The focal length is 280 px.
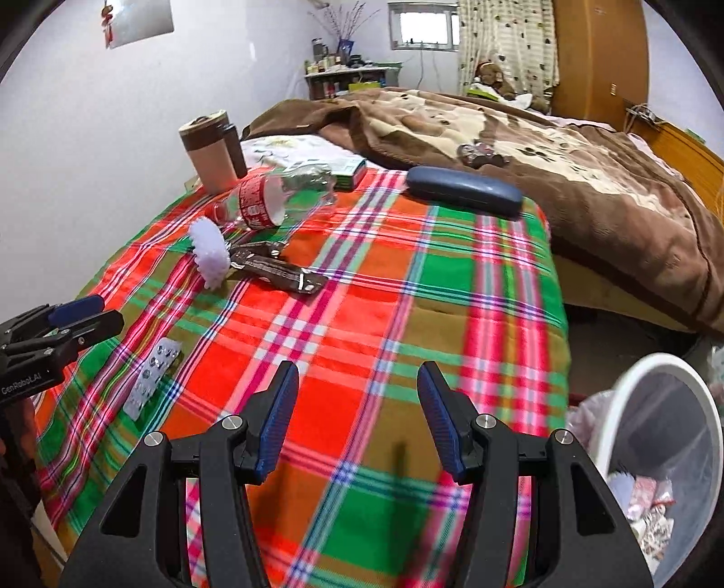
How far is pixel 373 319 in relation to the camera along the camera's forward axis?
195mm

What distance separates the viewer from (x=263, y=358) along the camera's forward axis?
0.181 m

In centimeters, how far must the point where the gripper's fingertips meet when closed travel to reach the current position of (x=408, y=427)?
4.6

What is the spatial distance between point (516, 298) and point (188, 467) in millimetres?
224

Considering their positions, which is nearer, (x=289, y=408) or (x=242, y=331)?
(x=289, y=408)

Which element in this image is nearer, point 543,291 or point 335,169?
point 543,291

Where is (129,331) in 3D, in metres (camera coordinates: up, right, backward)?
(-0.032, -0.225, -0.210)

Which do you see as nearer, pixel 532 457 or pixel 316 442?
pixel 532 457

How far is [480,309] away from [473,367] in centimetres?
4.9

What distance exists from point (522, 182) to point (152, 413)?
25.86 inches

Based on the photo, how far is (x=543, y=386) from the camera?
142 mm

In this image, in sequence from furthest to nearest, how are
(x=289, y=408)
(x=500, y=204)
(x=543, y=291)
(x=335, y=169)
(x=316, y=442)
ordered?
(x=335, y=169), (x=500, y=204), (x=543, y=291), (x=316, y=442), (x=289, y=408)

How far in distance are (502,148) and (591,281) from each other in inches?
16.98

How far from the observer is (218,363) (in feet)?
0.594

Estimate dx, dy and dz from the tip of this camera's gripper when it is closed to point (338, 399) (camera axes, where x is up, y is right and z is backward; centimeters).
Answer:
(-2.2, -1.0, -2.8)

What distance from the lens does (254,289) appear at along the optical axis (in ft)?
0.745

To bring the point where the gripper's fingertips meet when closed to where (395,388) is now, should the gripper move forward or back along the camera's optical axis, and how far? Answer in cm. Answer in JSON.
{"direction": "forward", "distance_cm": 2.9}

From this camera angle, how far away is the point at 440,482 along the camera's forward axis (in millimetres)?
117

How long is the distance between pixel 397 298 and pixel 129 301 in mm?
290

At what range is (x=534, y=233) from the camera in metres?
0.252

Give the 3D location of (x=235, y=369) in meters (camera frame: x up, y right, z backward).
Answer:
(-0.048, -0.083, -0.177)

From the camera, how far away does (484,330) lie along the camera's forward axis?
176mm

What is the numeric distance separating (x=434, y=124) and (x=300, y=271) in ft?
2.575

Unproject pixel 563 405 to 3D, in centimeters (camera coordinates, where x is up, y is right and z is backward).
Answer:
(-6.8, 13.5, -13.3)

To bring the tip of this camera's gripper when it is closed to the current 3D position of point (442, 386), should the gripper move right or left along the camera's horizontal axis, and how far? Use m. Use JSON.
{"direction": "right", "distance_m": 0.032}

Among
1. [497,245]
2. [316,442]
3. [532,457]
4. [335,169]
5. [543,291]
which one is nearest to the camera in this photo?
[532,457]

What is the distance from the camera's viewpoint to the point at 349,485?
12.2 centimetres
